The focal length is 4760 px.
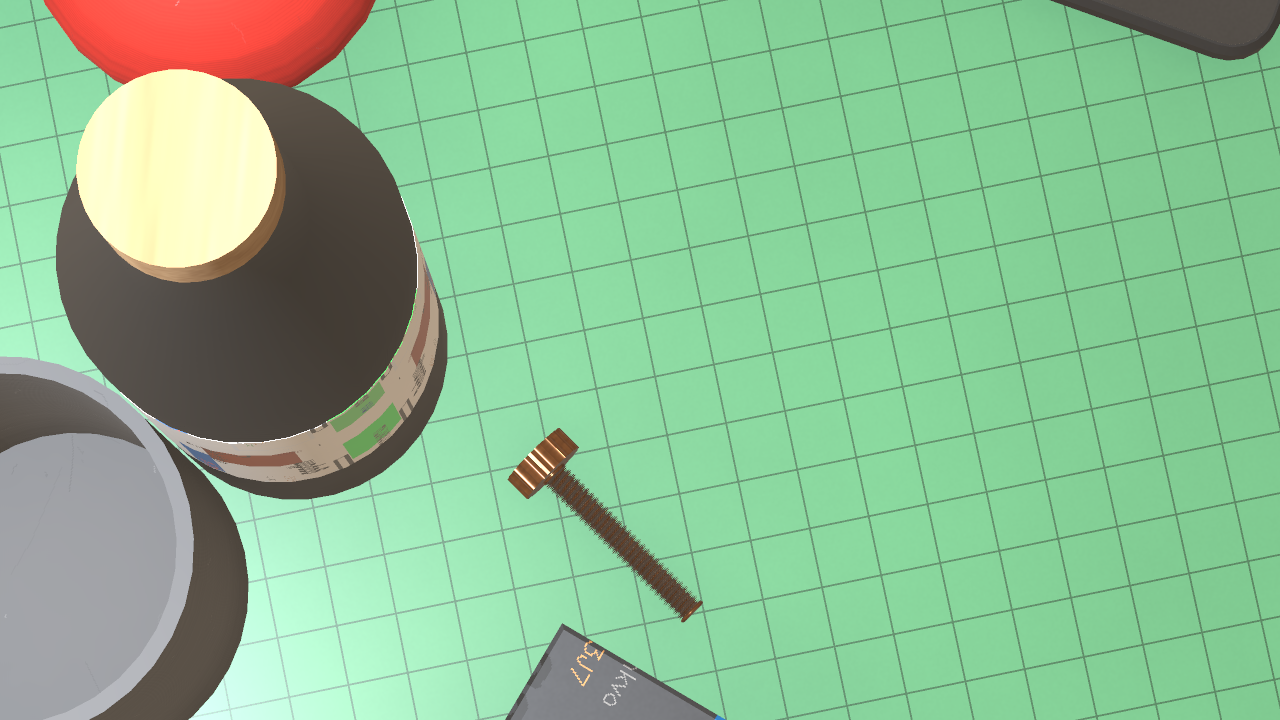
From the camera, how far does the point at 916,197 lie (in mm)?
944

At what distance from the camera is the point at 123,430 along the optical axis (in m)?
0.901

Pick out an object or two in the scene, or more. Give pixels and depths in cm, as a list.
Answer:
- bottle (251, 282): 74.5 cm

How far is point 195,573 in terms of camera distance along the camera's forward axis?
833 millimetres

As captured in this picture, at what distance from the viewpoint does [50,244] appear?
94.4 centimetres

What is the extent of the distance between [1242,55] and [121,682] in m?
0.266

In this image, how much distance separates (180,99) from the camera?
0.713 m

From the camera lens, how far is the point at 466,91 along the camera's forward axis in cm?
94.7

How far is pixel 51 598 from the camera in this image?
0.932m

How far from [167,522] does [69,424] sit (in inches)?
1.19

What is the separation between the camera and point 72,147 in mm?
946

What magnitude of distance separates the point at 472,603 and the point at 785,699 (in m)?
0.064

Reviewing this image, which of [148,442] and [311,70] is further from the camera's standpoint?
[311,70]

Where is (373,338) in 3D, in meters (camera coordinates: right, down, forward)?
(-0.045, -0.004, 0.798)

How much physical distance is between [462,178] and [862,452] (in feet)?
0.315

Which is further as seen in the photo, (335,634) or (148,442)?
(335,634)

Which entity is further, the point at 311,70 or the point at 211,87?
the point at 311,70

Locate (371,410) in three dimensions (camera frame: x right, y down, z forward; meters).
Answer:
(-0.048, 0.009, 0.848)
